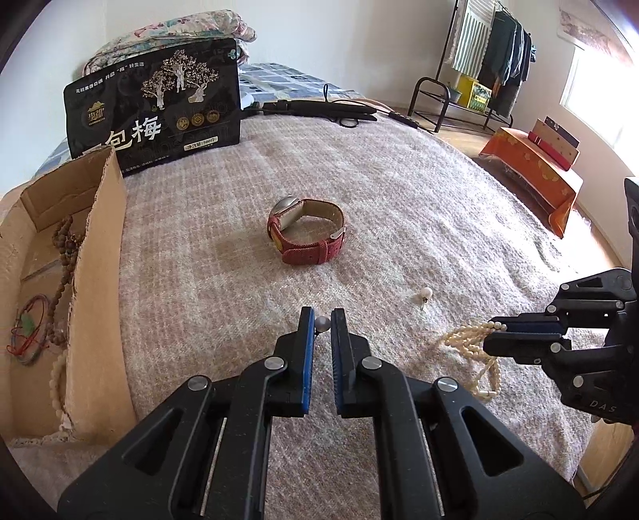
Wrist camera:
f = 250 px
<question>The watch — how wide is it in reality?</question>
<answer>5.7 cm.</answer>
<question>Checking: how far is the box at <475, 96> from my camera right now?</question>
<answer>146.9 cm.</answer>
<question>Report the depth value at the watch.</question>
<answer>19.1 cm.</answer>
